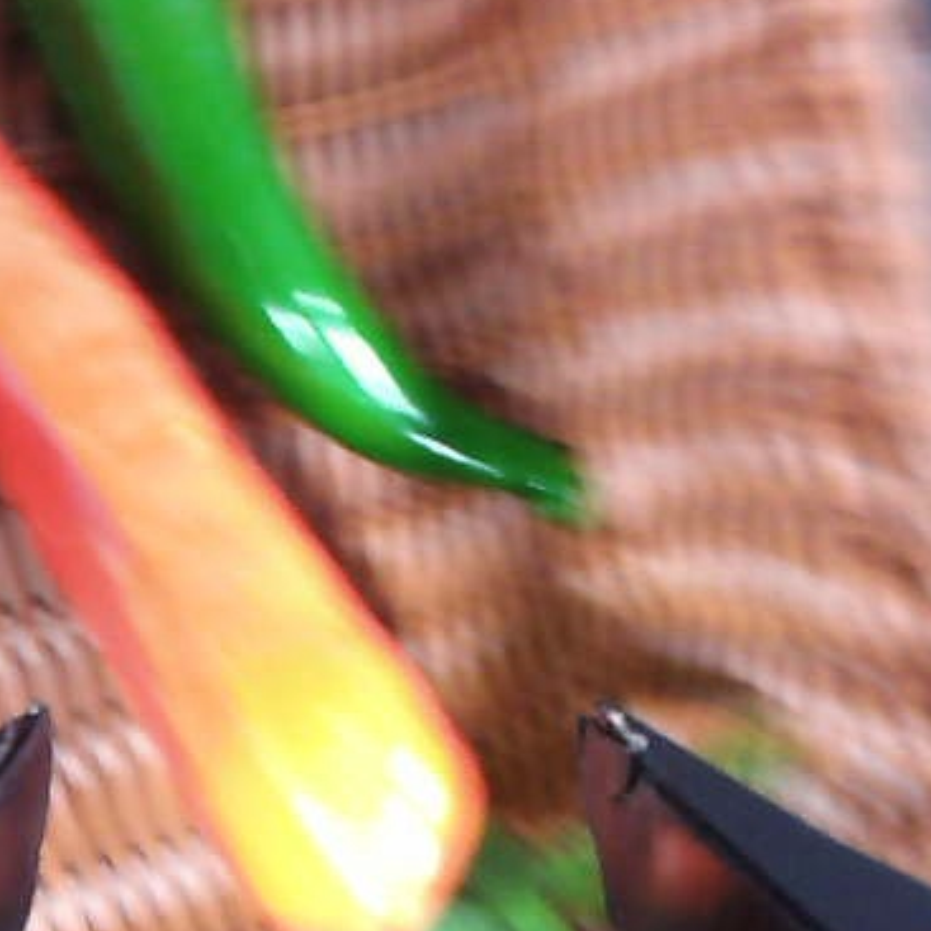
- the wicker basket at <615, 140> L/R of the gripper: right
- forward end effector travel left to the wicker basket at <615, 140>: 3.1 in
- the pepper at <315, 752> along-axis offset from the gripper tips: 0.6 in
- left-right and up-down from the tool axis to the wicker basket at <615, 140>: 1.9 in to the right / 2.5 in up
